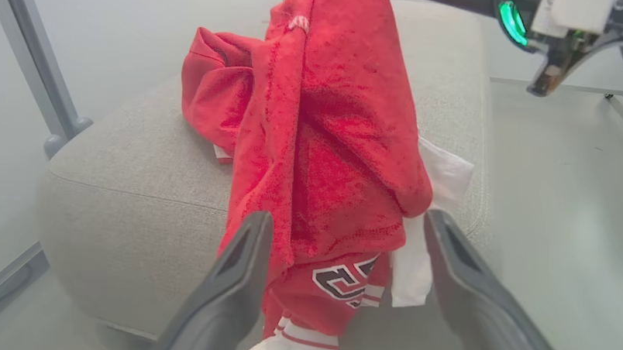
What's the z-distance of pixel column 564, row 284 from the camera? 69.9 cm from the camera.
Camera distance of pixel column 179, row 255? It's roughly 41.0 cm from the lens.
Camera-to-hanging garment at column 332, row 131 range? Close to 20.1 cm.
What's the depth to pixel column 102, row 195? Roughly 43.9 cm.
